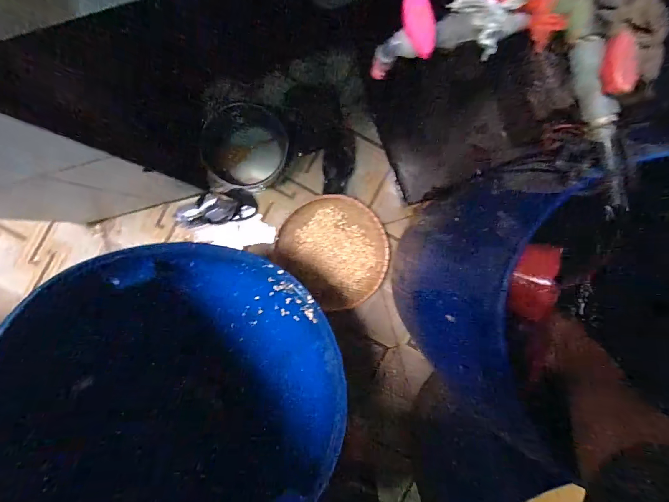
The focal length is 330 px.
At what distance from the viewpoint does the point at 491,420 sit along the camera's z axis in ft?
1.857

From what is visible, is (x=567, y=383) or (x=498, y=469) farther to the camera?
(x=498, y=469)

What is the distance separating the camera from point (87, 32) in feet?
2.364

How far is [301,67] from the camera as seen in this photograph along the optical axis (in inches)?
38.81

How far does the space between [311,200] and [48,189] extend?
789 mm

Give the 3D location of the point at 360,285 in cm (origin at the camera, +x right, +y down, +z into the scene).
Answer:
(8.5, 11.3, 109.3)

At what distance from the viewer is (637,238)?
0.559 metres

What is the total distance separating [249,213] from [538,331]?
0.872 meters

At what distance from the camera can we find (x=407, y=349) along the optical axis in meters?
1.085

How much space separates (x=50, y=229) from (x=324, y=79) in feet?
3.222

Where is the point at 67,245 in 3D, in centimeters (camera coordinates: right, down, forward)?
(-87.0, -1.8, 108.8)

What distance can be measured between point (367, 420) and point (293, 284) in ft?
1.918

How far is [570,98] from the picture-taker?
1.208ft

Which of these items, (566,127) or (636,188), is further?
(636,188)

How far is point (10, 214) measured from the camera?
3.288 feet

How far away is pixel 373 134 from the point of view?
3.412 feet

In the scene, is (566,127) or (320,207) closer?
(566,127)

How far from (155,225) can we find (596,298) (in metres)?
1.165

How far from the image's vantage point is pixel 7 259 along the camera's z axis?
1.059m

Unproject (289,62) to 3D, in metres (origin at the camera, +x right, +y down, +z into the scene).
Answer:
(-0.132, -0.550, 0.975)

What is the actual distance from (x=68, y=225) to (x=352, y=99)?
991mm

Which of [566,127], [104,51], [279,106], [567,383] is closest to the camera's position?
[566,127]

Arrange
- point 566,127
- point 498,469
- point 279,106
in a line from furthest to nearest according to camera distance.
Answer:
point 279,106 > point 498,469 > point 566,127
